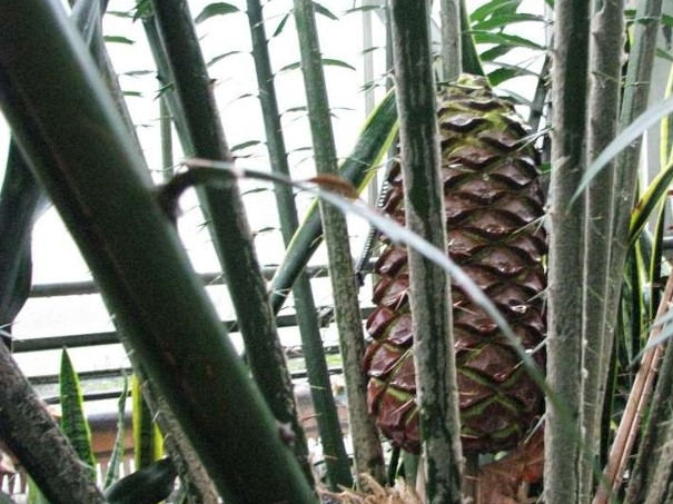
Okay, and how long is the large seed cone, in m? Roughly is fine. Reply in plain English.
Around 0.4 m, longest side.
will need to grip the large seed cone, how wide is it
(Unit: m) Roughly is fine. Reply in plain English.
Around 0.2 m across.
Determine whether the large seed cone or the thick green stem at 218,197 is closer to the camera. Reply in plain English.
The thick green stem is nearer.
